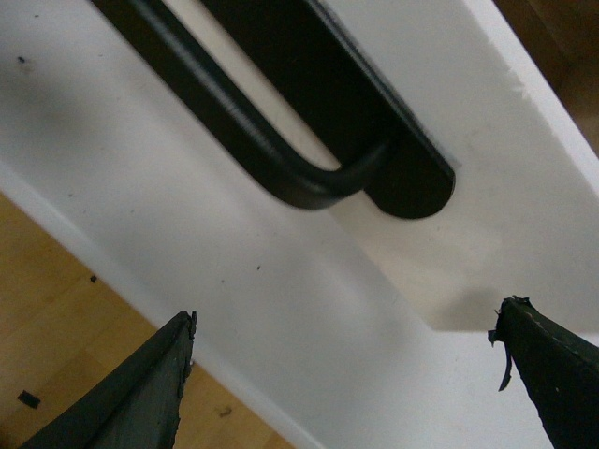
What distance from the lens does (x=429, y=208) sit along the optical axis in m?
0.103

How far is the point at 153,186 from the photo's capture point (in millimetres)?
232

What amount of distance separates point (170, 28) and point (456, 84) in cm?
6.0

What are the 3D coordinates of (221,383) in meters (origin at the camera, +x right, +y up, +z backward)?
(-0.048, -0.094, -0.225)

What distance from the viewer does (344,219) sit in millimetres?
134

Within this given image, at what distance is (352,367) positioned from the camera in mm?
266

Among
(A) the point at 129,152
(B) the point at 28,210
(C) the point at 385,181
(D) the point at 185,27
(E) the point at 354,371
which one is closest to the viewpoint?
(D) the point at 185,27

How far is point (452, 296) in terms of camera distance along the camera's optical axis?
0.128 metres

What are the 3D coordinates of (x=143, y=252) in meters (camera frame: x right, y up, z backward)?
(-0.092, -0.014, -0.219)

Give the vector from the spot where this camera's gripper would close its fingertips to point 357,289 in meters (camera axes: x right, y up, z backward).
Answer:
(0.036, -0.024, -0.184)

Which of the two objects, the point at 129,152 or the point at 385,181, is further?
the point at 129,152

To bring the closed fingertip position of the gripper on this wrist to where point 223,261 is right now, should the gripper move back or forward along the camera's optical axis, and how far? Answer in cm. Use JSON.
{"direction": "forward", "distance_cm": 14.0}

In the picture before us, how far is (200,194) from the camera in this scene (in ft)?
0.806

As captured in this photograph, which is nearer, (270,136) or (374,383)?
(270,136)

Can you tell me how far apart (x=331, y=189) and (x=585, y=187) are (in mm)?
54

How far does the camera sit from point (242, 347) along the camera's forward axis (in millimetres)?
233

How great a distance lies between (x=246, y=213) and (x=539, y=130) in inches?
7.92

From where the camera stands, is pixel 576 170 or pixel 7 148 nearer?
pixel 576 170

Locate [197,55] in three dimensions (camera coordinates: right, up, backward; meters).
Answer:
(-0.021, 0.035, -0.075)

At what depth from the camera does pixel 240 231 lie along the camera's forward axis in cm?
25.2

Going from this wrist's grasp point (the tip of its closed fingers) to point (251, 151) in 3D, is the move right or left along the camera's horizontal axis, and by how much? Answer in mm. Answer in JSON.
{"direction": "left", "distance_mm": 18}

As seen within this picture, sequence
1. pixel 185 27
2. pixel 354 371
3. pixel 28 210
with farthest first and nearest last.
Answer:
1. pixel 354 371
2. pixel 28 210
3. pixel 185 27

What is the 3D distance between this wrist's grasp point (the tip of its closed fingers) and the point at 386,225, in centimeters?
3.9

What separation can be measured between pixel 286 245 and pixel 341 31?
193 mm

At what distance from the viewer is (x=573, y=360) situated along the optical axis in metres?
0.075

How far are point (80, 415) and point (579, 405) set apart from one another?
9.6cm

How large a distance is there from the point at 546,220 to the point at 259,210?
195 millimetres
